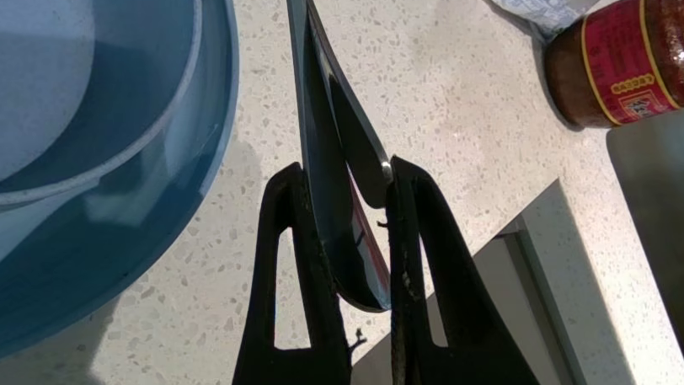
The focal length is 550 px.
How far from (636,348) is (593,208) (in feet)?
0.364

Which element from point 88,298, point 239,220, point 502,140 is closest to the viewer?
point 88,298

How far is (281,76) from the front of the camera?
0.703ft

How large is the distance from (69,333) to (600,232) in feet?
1.211

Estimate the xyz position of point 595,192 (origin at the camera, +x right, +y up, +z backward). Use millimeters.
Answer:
(186, 0, -413)

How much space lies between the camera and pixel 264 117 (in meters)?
0.204

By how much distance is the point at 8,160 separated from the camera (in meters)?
0.147

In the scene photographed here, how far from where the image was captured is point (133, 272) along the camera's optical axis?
5.62 inches

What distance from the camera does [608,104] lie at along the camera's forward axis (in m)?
0.370

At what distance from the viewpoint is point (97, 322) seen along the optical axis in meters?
0.150

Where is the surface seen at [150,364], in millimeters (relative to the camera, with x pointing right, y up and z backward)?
(-57, -51, -158)

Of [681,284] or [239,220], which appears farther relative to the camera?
[681,284]

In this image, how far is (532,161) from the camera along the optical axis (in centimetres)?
35.0

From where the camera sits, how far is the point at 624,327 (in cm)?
40.7

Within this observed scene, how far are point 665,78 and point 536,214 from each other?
11.9 cm

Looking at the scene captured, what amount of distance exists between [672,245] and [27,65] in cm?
87.5

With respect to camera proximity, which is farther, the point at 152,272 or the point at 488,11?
the point at 488,11

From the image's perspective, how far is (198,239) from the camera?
176 mm

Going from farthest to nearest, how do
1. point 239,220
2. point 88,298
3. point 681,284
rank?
point 681,284 → point 239,220 → point 88,298

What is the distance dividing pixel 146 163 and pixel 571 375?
1.427 feet

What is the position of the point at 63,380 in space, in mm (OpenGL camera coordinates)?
(-75, -50, -141)

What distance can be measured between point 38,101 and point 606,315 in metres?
0.388
